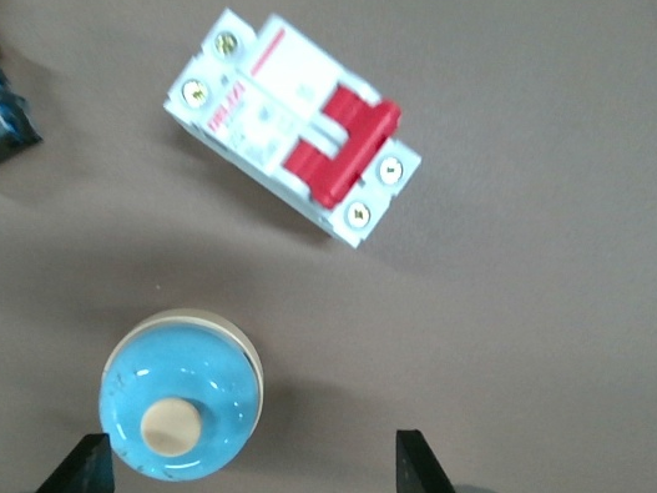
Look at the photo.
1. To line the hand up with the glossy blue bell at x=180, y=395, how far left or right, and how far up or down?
2.5cm left; 1.6cm up.
